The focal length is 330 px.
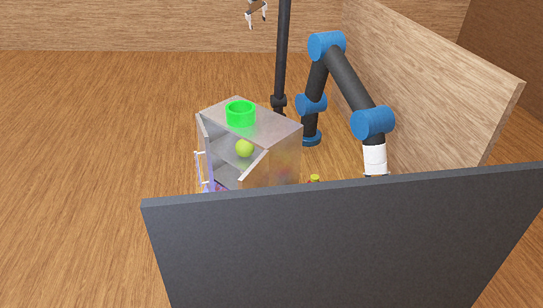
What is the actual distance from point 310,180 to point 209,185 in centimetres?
35.3

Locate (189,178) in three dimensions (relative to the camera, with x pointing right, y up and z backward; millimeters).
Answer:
(-559, -163, -2222)

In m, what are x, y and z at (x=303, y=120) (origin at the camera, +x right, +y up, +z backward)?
(0.139, 0.147, -1.431)

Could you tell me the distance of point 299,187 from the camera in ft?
1.783

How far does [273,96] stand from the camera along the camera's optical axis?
1.548 m

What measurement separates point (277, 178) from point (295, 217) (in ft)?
1.674

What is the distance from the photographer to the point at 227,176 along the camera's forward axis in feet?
4.200

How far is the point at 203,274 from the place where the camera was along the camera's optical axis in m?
0.626

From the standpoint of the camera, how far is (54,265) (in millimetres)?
1662

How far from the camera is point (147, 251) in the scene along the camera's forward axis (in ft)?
5.716

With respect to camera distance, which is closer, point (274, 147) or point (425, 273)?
point (425, 273)

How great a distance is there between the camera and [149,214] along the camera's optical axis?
513mm

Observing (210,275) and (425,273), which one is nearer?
(210,275)

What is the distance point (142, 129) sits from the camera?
8.875 feet

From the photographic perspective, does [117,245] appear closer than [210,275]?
No

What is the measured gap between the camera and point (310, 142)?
1.452 m

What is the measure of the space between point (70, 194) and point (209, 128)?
1.425 meters

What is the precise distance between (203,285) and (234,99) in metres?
0.728

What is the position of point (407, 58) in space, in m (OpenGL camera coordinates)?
(0.446, 0.312, -1.073)

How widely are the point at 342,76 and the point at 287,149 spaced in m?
0.317

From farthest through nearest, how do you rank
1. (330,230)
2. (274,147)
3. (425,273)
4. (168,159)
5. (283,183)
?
(168,159) > (283,183) > (274,147) > (425,273) > (330,230)

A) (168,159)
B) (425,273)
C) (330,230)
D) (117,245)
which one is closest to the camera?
(330,230)

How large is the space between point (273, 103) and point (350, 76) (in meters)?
0.515
